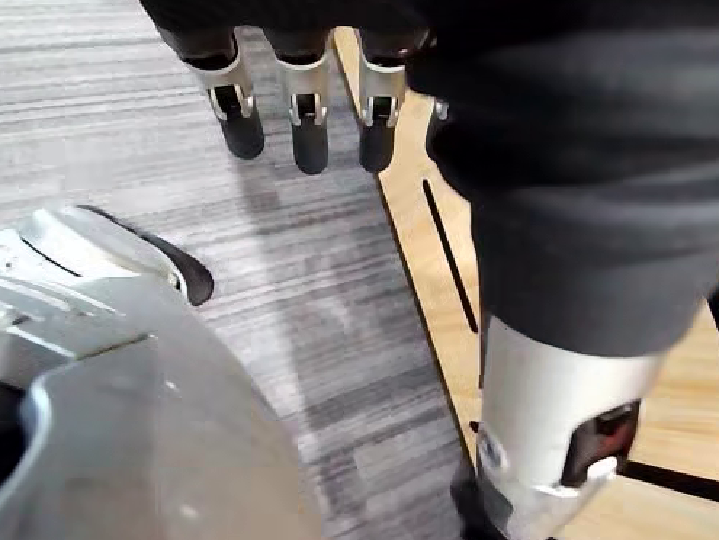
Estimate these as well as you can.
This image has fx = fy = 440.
Relative to the camera, the surface at <143, 173> is deeper than the wooden stand at <696, 412> by 29.6 centimeters.
In the comparison between the floor at <55, 83> and the surface at <74, 465>, the closer to the camera is the surface at <74, 465>.
From the viewpoint of this photo, the surface at <324, 246> is 63.9 centimeters away.
Out of the surface at <591, 315> and the surface at <199, 372>, the one further from the camera is the surface at <199, 372>.
